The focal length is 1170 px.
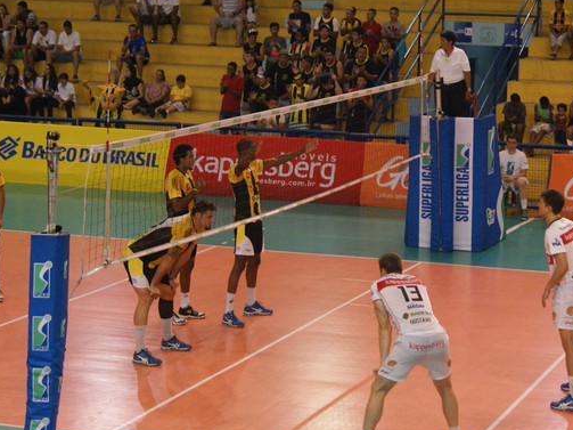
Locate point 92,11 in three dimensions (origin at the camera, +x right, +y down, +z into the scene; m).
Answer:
(-5.30, -5.55, 32.18)

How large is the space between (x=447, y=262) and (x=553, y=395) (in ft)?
21.0

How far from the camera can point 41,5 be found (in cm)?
3234

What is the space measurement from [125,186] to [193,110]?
4.27 metres

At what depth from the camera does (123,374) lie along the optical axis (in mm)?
12398

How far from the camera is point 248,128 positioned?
2393cm

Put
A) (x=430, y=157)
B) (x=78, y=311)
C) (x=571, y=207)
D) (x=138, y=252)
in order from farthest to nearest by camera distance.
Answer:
(x=571, y=207) → (x=430, y=157) → (x=78, y=311) → (x=138, y=252)

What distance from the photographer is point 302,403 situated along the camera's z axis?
38.1 ft

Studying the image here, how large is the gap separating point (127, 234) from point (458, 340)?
7.79 meters

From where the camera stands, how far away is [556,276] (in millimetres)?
11047

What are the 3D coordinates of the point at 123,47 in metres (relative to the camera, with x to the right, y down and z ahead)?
(-4.00, -4.11, 28.85)

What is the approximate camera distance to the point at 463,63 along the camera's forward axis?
18.7 metres

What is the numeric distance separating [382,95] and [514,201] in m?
5.22

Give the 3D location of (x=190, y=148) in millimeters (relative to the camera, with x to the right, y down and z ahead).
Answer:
(-1096, -757, 13454)

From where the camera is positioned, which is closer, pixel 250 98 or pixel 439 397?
pixel 439 397

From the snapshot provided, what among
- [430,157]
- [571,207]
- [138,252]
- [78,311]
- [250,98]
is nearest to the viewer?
[138,252]

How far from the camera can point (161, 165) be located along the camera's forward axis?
24.8 m

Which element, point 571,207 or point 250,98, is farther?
point 250,98

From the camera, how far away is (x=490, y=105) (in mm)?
27046

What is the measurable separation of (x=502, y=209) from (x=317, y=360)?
26.1 feet

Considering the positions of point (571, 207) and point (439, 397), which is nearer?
point (439, 397)

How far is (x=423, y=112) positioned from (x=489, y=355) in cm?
610

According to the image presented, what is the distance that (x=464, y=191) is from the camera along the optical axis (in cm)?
1877
